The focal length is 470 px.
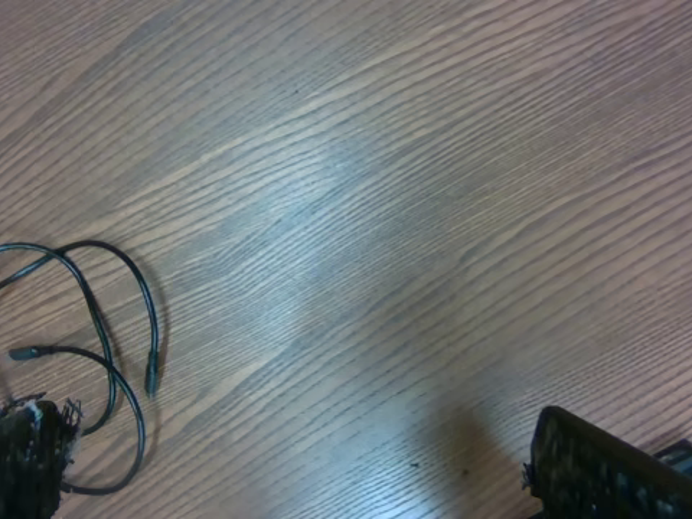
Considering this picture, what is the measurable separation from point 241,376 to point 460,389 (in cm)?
17.1

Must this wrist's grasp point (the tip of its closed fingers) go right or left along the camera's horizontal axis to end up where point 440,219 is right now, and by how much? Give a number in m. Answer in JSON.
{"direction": "right", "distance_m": 0.080}

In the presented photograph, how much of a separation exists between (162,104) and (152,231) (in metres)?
0.102

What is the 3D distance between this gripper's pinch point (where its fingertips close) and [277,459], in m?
0.302

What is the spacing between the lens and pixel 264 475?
36.6 cm

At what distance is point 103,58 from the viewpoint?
36.1 centimetres

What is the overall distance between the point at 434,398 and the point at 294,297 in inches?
5.25

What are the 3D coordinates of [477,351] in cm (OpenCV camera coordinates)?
(10.0, 7.0, 36.9)

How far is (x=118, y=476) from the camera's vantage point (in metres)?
0.362

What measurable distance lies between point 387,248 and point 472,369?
0.114 m

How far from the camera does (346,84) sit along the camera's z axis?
0.366 metres

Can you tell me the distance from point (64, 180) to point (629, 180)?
1.456 ft

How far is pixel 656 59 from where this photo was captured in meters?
0.372

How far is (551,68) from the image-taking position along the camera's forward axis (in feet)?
1.213

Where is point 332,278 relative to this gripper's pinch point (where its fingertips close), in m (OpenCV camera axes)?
(-0.003, -0.019, 0.272)

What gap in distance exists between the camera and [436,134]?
36.8 centimetres

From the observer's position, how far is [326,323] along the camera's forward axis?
1.202ft

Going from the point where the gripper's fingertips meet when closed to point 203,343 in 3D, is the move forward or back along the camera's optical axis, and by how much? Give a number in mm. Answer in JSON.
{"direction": "forward", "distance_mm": 269}

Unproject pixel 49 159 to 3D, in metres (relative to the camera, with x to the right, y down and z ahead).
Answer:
(-0.242, -0.082, 0.360)

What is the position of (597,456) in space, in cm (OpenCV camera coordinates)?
(4.1, 3.2, 7.9)

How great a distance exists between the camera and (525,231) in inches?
14.55

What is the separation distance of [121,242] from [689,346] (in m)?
0.446
